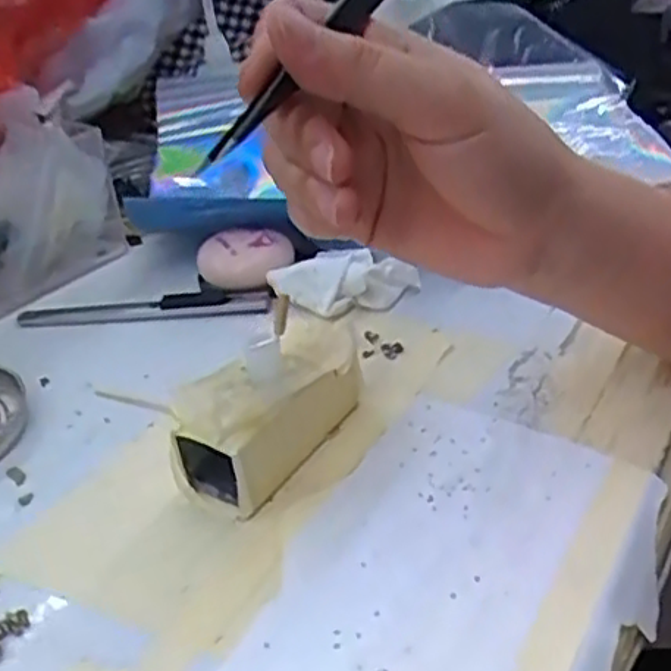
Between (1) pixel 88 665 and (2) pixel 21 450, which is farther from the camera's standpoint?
(2) pixel 21 450

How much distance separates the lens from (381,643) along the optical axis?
253mm

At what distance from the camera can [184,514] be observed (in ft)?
1.02

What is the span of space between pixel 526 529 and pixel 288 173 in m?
0.14

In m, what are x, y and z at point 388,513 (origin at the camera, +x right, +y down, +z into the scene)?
(0.019, 0.064, 0.299)

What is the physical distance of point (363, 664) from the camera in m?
0.25

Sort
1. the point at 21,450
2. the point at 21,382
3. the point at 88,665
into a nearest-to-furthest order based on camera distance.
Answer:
the point at 88,665
the point at 21,450
the point at 21,382

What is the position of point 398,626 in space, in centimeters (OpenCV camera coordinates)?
(2.0, 9.0, 25.8)

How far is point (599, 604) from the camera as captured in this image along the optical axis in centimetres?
25.3

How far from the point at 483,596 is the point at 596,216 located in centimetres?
13.2

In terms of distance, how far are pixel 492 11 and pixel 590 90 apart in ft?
0.32

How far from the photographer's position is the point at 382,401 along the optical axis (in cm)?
35.6

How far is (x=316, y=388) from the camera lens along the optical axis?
32.2 cm

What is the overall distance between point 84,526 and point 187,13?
433 mm

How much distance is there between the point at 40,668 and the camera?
0.26m

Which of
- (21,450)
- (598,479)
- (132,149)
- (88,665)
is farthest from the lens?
(132,149)

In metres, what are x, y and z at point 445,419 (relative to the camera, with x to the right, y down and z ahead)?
(0.045, 0.034, 0.338)

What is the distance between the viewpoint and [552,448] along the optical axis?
316mm

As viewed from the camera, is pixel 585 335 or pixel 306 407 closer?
pixel 306 407

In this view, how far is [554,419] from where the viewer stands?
1.094 ft

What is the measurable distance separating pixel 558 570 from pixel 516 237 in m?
0.11

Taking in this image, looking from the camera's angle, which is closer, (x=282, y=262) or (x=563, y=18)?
(x=282, y=262)

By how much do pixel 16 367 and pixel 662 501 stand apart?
285 mm
